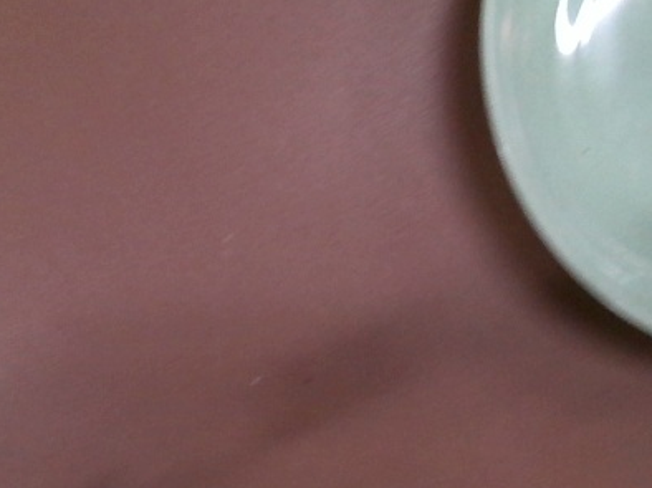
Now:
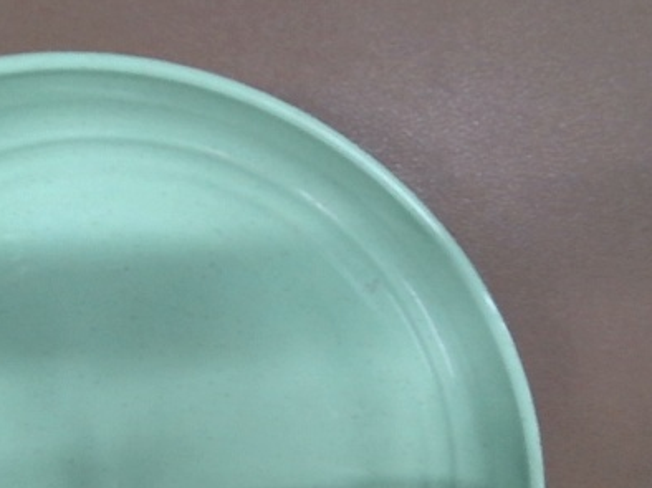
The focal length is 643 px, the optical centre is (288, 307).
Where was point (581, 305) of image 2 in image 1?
out of view
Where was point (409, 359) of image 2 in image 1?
out of view
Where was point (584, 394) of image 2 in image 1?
out of view
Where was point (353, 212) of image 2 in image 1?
out of view
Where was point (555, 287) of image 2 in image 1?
out of view
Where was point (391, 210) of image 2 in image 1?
out of view
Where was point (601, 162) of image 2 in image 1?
out of view
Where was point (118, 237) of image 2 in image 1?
out of view
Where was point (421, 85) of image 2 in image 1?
out of view
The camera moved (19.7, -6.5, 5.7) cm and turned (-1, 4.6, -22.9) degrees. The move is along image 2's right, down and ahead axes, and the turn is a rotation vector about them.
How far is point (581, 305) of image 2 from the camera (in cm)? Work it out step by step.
Match in image 1: out of view, so can't triangulate
Depth ≈ 16.0 cm
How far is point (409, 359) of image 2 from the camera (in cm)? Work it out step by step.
Match in image 1: out of view, so can't triangulate
Depth ≈ 15.0 cm
